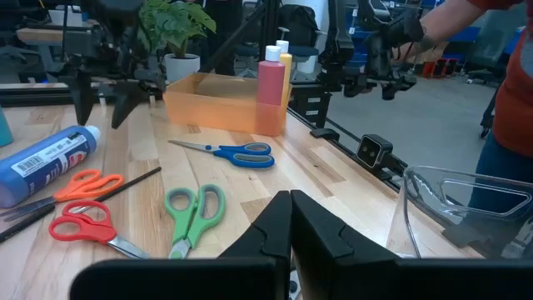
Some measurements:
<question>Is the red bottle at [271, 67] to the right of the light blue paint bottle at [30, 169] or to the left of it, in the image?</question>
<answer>right</answer>
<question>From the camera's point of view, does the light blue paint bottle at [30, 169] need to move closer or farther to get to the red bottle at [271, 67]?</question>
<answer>farther</answer>
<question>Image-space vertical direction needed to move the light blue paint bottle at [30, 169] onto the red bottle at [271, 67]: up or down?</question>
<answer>up</answer>
